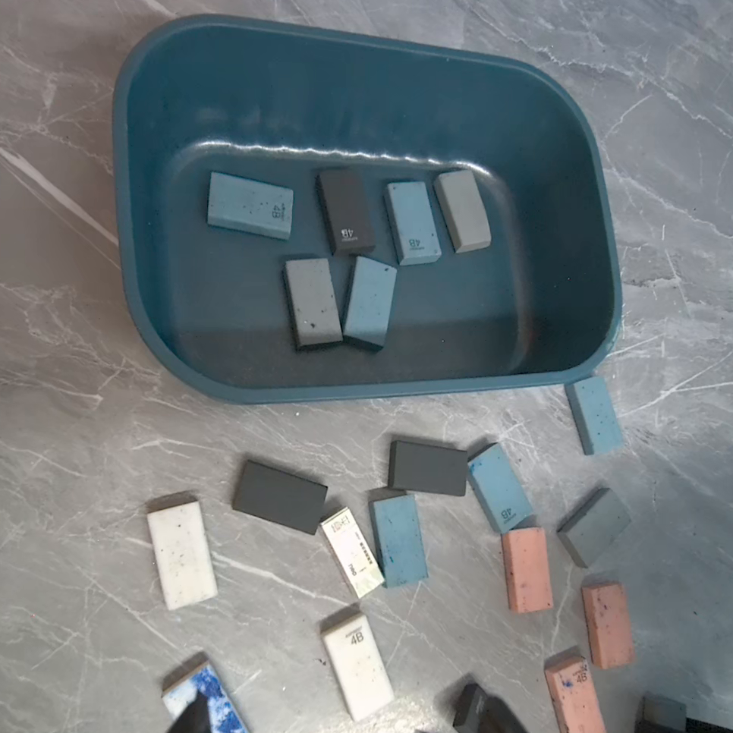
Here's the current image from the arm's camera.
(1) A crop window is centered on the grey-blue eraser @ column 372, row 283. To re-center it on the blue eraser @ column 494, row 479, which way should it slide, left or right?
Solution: right
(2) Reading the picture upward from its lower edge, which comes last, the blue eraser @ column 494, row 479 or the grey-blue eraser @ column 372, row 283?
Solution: the grey-blue eraser
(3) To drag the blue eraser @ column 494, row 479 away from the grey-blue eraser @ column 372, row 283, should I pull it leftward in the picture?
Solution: no
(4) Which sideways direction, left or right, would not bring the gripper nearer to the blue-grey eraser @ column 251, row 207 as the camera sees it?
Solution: right
